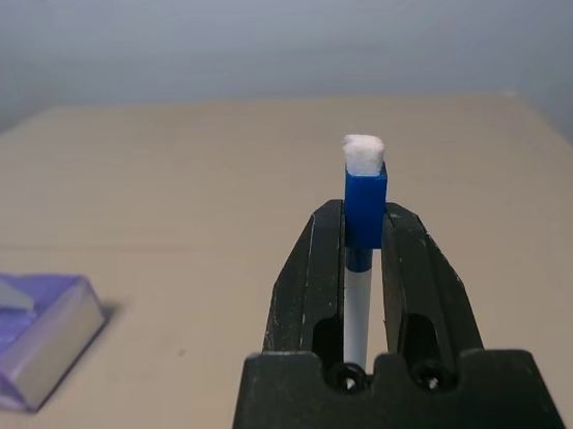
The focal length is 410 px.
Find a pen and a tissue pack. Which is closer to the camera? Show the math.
Pen: at (364, 203), depth ≈ 11.6 cm
Tissue pack: at (38, 330), depth ≈ 32.2 cm
Depths: 11.6 < 32.2
Closer: pen
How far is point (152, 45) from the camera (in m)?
1.360
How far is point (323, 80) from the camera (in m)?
1.387
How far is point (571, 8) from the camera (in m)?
1.228
